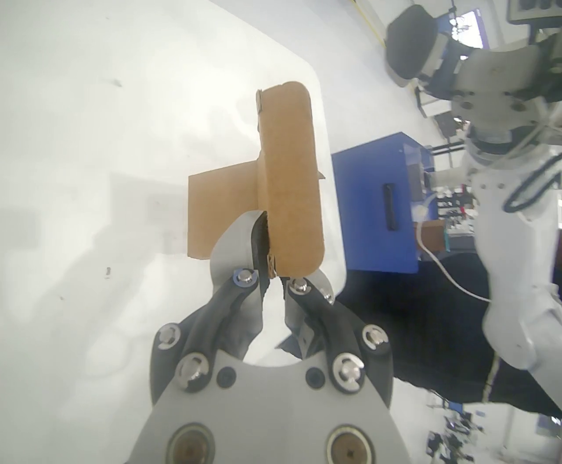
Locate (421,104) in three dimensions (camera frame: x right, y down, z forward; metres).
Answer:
(3.602, -3.096, 4.875)

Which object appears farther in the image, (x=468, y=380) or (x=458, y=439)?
(x=458, y=439)

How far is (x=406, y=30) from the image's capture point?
0.502 ft

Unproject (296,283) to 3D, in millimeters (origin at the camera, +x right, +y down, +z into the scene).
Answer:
(11, 23, 93)

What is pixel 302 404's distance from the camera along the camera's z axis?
5.2 cm

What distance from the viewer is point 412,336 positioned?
616 mm

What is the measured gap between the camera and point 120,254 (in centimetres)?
21.9

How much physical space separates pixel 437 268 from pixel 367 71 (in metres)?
3.248

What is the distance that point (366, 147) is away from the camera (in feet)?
2.020

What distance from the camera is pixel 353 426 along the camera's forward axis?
0.049m

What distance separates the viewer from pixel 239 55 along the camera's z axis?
35.2cm

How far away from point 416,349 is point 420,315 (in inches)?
4.00

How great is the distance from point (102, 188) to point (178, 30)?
9.77 inches

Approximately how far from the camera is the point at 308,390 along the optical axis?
5.5cm

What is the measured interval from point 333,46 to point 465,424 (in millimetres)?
7116

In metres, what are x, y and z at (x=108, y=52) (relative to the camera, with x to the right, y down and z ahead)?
(-0.184, -0.200, 0.214)

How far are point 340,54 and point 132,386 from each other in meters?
3.056

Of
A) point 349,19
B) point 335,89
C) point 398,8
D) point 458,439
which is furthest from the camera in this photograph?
point 458,439

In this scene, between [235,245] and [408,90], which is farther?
[408,90]

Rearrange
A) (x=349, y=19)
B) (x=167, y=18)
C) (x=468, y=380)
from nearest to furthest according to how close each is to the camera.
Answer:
(x=167, y=18) < (x=468, y=380) < (x=349, y=19)

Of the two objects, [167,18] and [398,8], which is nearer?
[167,18]

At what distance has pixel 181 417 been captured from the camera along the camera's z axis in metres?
0.049

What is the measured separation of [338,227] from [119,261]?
1.621ft
